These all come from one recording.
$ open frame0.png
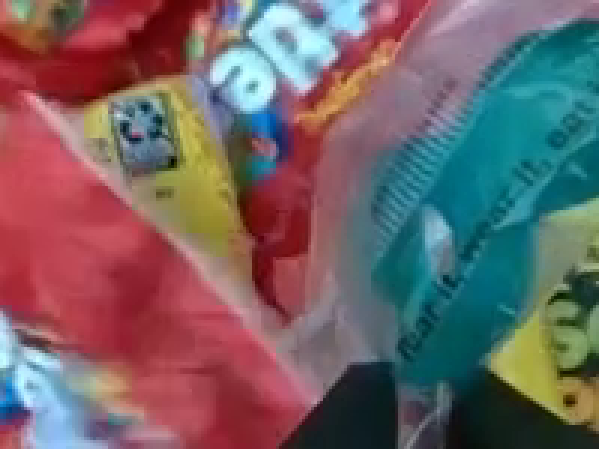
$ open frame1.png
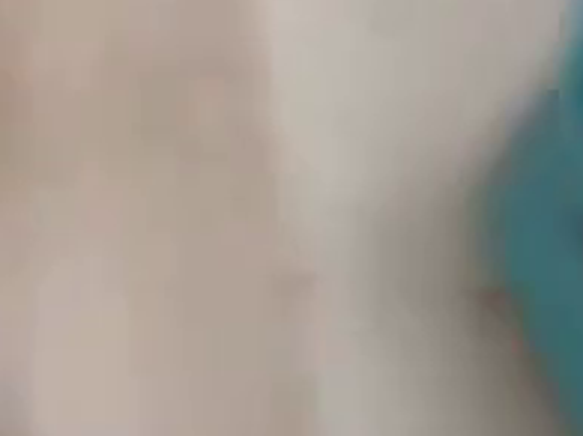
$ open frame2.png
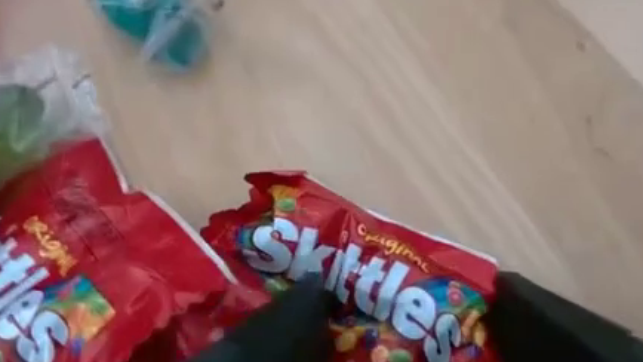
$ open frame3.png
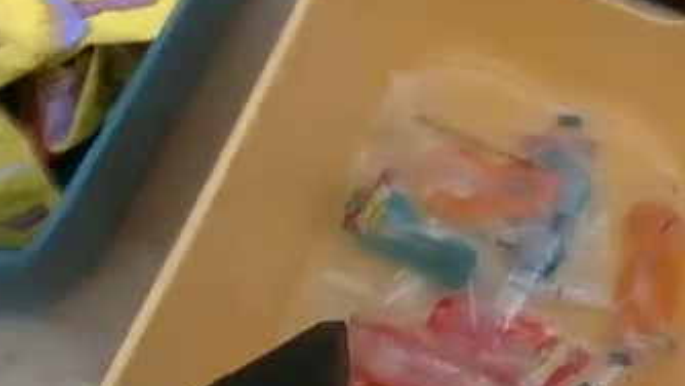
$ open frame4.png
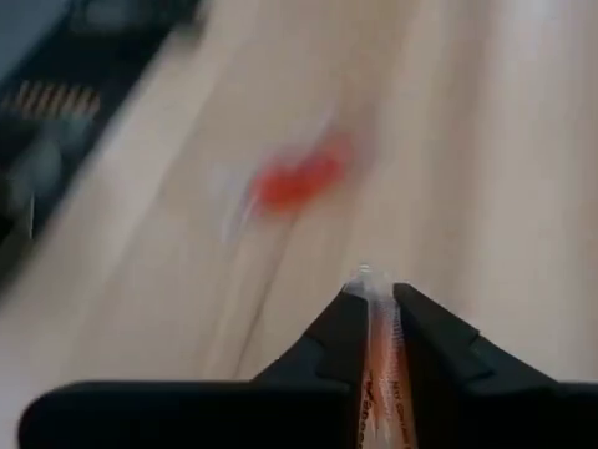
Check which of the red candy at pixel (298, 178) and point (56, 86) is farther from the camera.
Point (56, 86)
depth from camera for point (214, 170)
189mm
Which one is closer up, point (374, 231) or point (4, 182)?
Point (374, 231)
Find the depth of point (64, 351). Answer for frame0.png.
151mm
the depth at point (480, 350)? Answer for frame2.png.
89mm
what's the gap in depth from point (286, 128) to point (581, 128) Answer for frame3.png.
50mm
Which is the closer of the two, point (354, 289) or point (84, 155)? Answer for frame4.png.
Point (354, 289)
